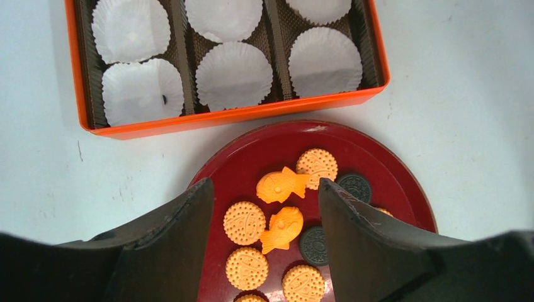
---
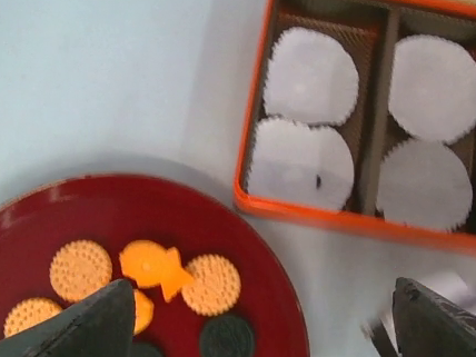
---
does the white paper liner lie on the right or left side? right
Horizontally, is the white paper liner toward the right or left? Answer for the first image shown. left
